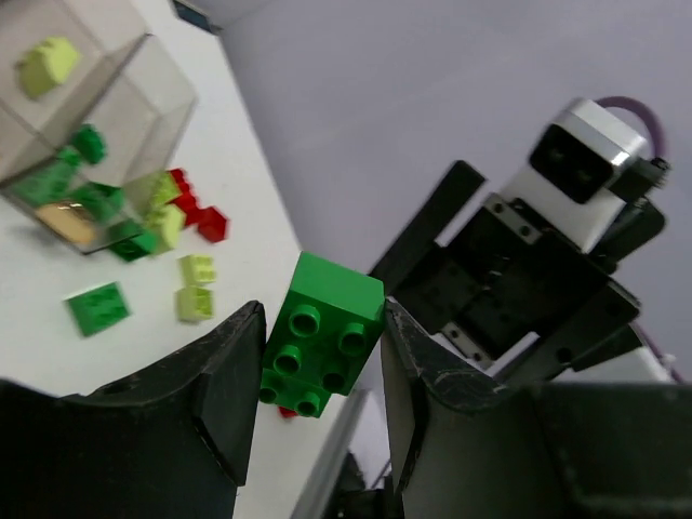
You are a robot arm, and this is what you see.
With the gripper fingers opening to 80 mm, is the red lego at (212, 224) narrow enough to fit between them? Reply YES or NO.
Answer: YES
In the image, is the small green brick at (97, 308) up or down from the red lego at (212, 224)?
Answer: down
if the fingers only open to 18 mm, is the dark green lego at (328, 329) narrow enough for them? Reply YES or NO.
Answer: NO
Hey, how would you shift the red lego at (212, 224) so it ends up where the dark green lego at (328, 329) is? Use the camera's left/right, up/down and forward/back. Answer in mm. Use signs: + is right and up and forward.
Answer: 146, -67, -375
I need the small green brick at (97, 308) at the red lego at (212, 224). Do I move it left or right in the picture?
Answer: right
